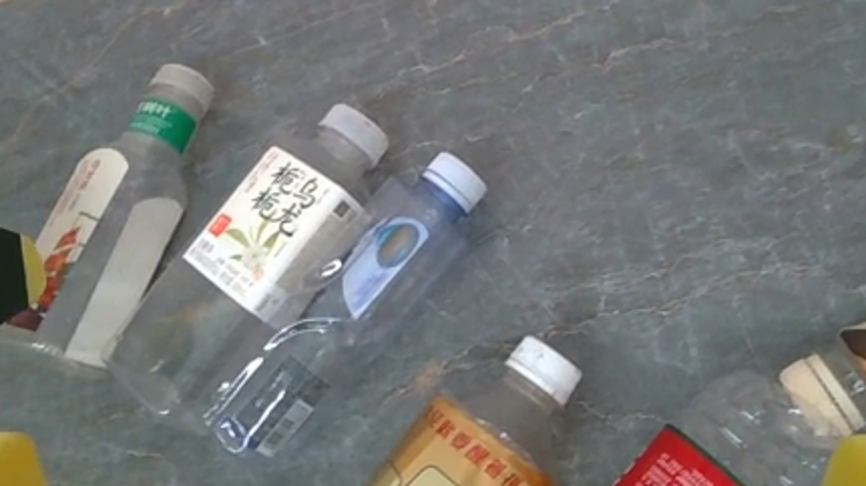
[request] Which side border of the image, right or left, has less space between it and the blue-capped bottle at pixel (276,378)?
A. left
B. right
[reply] A
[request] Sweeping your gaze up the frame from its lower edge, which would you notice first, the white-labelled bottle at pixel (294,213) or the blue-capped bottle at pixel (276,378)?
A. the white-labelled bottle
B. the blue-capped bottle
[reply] B
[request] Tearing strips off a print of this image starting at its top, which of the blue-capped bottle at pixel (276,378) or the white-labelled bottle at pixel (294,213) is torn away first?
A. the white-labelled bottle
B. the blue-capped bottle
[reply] A
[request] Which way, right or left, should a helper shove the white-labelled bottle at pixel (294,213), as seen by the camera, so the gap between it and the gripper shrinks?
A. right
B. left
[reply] A
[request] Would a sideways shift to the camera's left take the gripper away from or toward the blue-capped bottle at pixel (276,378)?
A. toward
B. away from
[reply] A
